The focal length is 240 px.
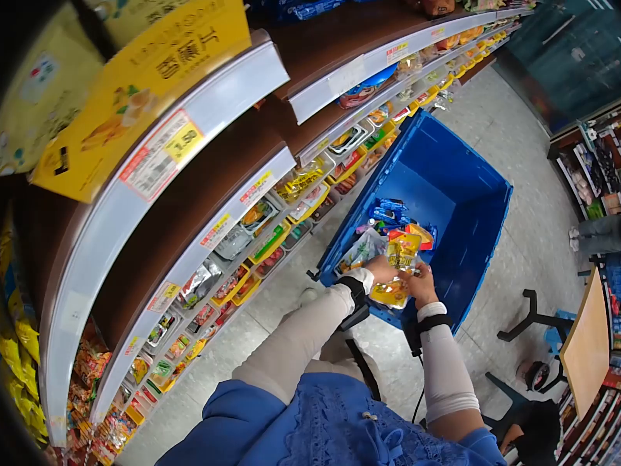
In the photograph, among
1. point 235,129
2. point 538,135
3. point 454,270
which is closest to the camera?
point 235,129

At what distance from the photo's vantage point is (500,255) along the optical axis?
125.7 cm

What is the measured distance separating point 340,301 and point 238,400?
0.216 m

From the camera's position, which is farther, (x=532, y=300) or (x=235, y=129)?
(x=532, y=300)

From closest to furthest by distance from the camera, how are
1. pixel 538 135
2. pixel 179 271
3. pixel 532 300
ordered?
pixel 179 271 < pixel 532 300 < pixel 538 135

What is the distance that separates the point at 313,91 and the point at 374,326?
122.7cm

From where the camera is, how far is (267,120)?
1.249 ft

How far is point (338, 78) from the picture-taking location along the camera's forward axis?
0.266 meters

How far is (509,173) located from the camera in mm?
1291

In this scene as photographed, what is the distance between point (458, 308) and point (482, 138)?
1.432 metres

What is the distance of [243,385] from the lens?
19.2cm

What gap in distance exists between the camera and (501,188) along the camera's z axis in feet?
1.946

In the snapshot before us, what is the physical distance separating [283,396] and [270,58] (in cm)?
31.0

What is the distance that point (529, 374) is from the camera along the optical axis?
94.4 cm

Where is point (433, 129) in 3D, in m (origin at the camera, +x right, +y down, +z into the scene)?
(0.375, -0.329, 0.620)

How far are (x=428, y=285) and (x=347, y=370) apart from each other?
24.5 cm

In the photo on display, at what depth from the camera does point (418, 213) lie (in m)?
0.836

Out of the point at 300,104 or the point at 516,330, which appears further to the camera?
the point at 516,330

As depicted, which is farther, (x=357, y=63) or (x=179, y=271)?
(x=179, y=271)

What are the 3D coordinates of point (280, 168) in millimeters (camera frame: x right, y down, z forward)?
(-48, -100, 361)

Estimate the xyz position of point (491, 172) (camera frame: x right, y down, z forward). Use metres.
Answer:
(0.582, -0.207, 0.595)

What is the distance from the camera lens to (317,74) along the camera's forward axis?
0.797 ft

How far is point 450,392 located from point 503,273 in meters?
1.496
